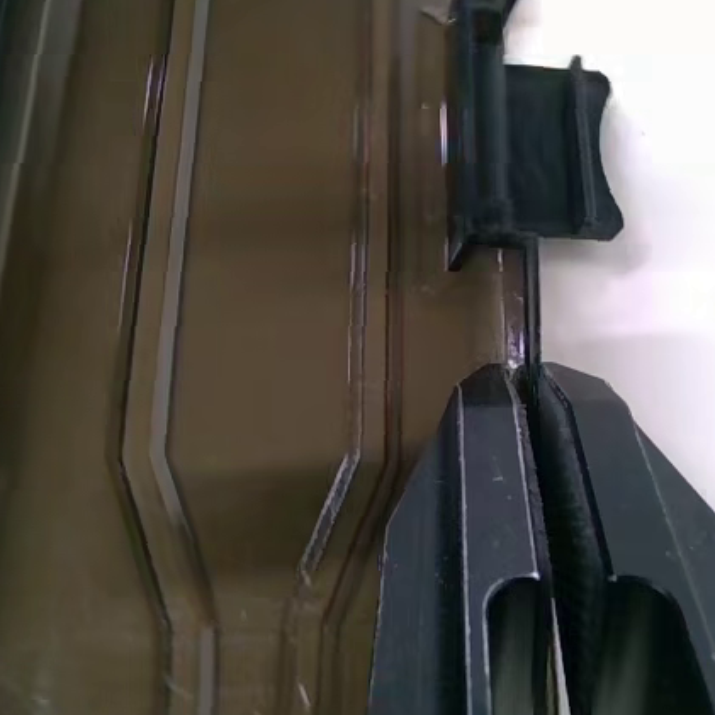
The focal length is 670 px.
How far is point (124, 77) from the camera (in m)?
0.12
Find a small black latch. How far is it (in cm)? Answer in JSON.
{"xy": [523, 124], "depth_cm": 11.1}
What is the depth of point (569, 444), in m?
0.07
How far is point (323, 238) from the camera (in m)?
0.11
